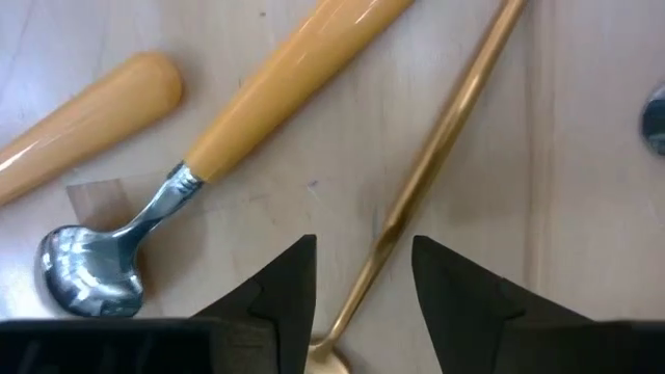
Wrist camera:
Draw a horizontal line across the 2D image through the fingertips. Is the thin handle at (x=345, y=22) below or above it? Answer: The thin handle at (x=345, y=22) appears above the fingertips in the 2D image.
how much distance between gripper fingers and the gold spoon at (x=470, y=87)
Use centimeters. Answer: My estimate: 6.0 centimeters.
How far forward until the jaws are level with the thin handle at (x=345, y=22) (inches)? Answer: About 0.4 inches along the axis.
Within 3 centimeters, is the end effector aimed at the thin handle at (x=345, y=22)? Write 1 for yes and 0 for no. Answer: 0
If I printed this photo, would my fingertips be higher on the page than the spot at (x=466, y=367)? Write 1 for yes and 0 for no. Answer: 1.
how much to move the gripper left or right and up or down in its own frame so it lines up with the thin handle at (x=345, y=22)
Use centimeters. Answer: You'd move 0.7 centimeters to the left and 6.8 centimeters up.
